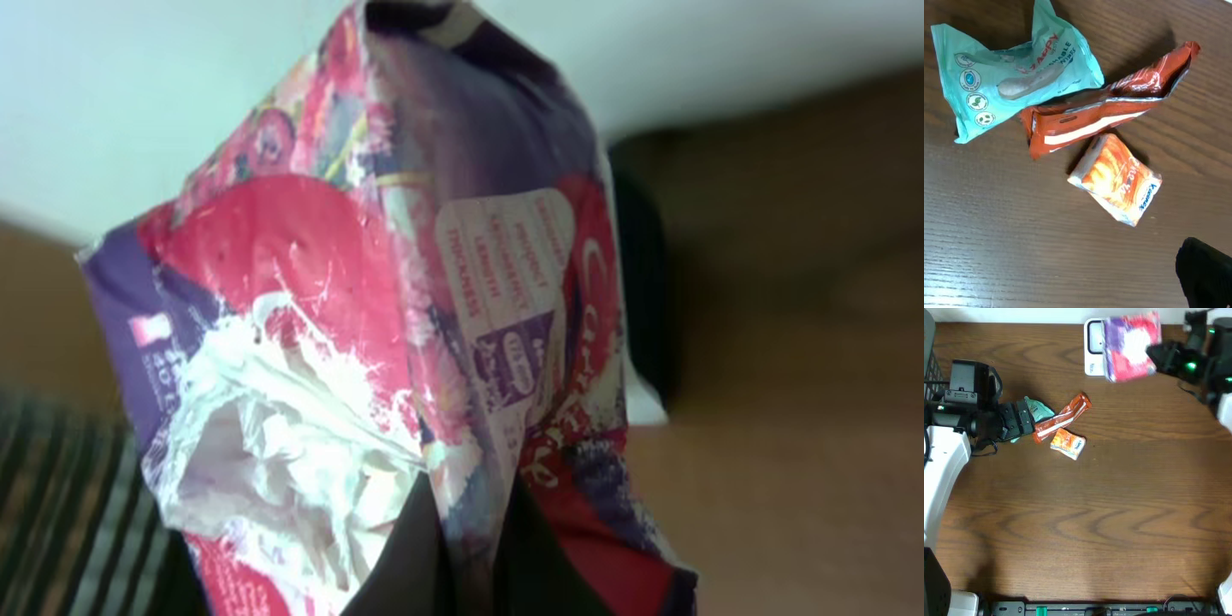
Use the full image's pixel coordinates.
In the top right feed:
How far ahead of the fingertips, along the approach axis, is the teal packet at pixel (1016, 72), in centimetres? Approximately 12.2 cm.
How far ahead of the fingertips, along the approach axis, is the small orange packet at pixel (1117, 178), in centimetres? Approximately 12.4 cm.
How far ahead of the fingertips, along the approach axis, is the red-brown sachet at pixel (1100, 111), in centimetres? Approximately 14.1 cm.
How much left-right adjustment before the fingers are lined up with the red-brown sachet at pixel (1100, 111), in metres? Roughly 0.046 m to the right for the red-brown sachet at pixel (1100, 111).
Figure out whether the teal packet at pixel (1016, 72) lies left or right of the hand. Easy: left.
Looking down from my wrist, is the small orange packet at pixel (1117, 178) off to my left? No.
